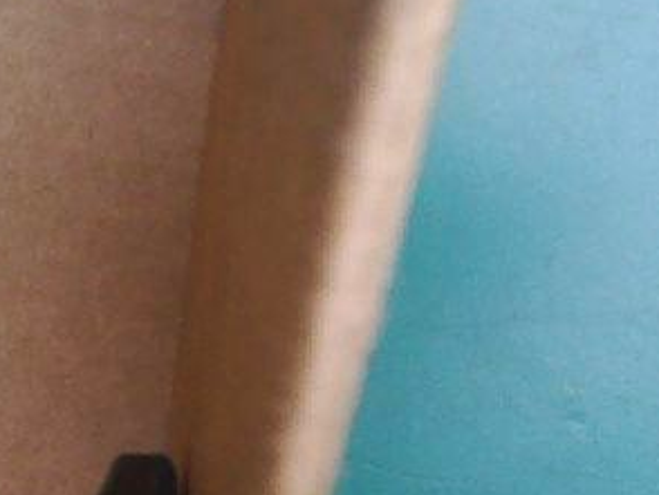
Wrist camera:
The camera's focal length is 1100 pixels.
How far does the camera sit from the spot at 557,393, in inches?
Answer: 6.8 inches
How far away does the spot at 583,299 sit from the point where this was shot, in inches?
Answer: 6.6 inches
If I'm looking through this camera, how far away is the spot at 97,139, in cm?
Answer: 14.9 centimetres
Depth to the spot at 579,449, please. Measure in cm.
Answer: 17.4 centimetres
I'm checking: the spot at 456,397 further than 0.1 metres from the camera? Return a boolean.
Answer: true
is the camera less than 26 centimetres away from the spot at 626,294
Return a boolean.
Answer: true
